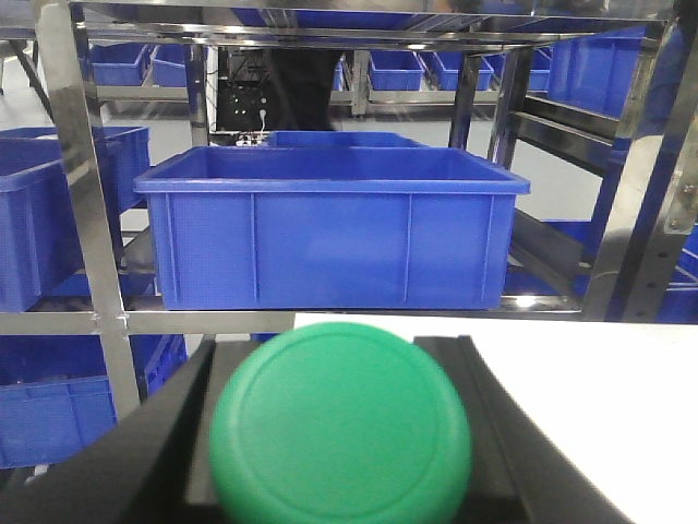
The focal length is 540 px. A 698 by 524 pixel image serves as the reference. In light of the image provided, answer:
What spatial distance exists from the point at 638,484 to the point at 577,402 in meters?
0.085

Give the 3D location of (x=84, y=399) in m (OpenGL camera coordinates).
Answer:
(-0.443, -0.283, -0.963)

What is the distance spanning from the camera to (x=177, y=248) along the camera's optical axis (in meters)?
0.637

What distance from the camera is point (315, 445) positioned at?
78 millimetres

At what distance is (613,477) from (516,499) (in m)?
0.426

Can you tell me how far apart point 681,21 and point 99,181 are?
0.654 metres

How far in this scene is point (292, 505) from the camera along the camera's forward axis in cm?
7.1

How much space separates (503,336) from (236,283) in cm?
31.4

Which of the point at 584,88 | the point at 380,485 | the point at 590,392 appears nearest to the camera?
the point at 380,485

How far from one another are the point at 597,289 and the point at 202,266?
19.99 inches

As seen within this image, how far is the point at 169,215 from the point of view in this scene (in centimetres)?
62.2

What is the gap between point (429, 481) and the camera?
0.073 meters

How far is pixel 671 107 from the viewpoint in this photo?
60.0cm

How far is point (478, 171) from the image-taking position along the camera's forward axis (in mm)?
803

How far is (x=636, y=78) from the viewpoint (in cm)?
61.9

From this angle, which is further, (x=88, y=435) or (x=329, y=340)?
(x=88, y=435)

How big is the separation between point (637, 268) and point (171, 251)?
1.974 ft

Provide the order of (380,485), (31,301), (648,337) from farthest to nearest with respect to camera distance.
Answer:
(31,301) > (648,337) > (380,485)

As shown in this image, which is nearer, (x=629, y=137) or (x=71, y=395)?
(x=629, y=137)

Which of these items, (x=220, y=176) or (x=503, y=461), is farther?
(x=220, y=176)

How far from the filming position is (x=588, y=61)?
1.145 metres

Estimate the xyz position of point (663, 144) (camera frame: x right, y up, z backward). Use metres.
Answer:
(0.381, 0.110, -0.627)

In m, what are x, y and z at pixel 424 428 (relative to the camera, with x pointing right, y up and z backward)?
(0.013, -0.028, -0.080)
